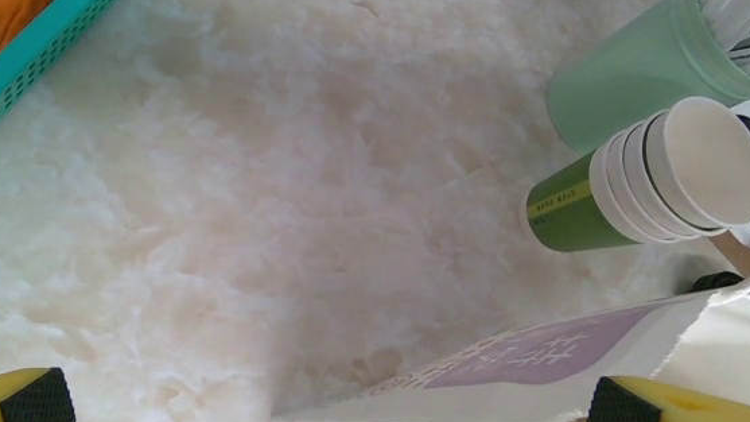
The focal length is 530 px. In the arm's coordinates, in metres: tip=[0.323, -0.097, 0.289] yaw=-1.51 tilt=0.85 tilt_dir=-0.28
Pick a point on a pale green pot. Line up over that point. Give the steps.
Pale green pot: at (625, 73)
Spot straight below the gripper: (176, 388)
Gap right in the picture: about 0.324 m
Gap up in the picture: about 0.247 m
Picture right, in the arm's axes = (cos(yaw), sin(yaw)) = (cos(-1.51), sin(-1.51)) = (0.061, -0.998)
Picture up, in the arm's axes = (-sin(yaw), cos(yaw)) = (0.998, 0.061)
Move = gap right * picture right + gap up * picture up = 0.324 * (0.061, -0.998) + 0.247 * (0.998, 0.061) = (0.266, -0.308) m
Goal = tip + move = (0.323, -0.097) + (0.266, -0.308) = (0.589, -0.405) m
Distance to move = sqrt(0.266^2 + (-0.308)^2) = 0.407 m
Lined up before the move (within 0.02 m)? 0.407 >= 0.02, so no
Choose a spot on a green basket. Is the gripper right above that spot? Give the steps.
Green basket: at (39, 46)
Spot straight below the gripper: (176, 388)
Gap right in the picture: about -0.094 m
Gap up in the picture: about 0.164 m
Picture right, in the arm's axes = (cos(yaw), sin(yaw)) = (cos(-1.51), sin(-1.51)) = (0.061, -0.998)
Picture up, in the arm's axes = (-sin(yaw), cos(yaw)) = (0.998, 0.061)
Move = gap right * picture right + gap up * picture up = -0.094 * (0.061, -0.998) + 0.164 * (0.998, 0.061) = (0.158, 0.104) m
Goal = tip + move = (0.323, -0.097) + (0.158, 0.104) = (0.481, 0.007) m
Distance to move = sqrt(0.158^2 + 0.104^2) = 0.189 m
Lined up (within 0.02 m)? 0.189 >= 0.02, so no
